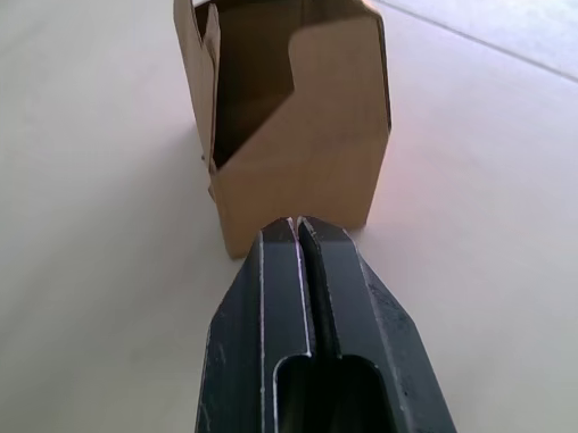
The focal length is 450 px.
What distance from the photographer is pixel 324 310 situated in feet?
0.218

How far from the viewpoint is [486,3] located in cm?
29.3

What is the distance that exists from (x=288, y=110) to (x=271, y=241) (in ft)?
0.258

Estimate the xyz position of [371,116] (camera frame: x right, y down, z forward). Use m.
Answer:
(0.028, -0.035, 0.155)

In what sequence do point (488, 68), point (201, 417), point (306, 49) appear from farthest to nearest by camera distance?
point (488, 68) → point (306, 49) → point (201, 417)

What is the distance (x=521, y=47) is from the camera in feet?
0.879

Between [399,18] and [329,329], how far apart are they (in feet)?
0.928

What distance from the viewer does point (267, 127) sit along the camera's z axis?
148mm

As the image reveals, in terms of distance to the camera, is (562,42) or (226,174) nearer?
(226,174)

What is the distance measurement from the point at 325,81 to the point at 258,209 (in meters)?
0.055

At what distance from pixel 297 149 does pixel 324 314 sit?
97mm

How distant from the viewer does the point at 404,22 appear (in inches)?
11.55

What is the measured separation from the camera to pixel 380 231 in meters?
0.202

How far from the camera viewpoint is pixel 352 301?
0.067 metres

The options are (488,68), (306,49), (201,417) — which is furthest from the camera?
(488,68)

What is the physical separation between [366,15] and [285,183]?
0.063 m

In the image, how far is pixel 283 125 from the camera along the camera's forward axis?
0.149 metres

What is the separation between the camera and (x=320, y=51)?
0.458 feet

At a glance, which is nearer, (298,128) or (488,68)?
(298,128)

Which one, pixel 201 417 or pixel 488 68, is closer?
pixel 201 417

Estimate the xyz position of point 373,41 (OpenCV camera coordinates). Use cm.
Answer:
(2.7, -5.6, 14.2)

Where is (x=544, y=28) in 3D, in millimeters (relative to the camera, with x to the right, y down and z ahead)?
(157, -116, 275)
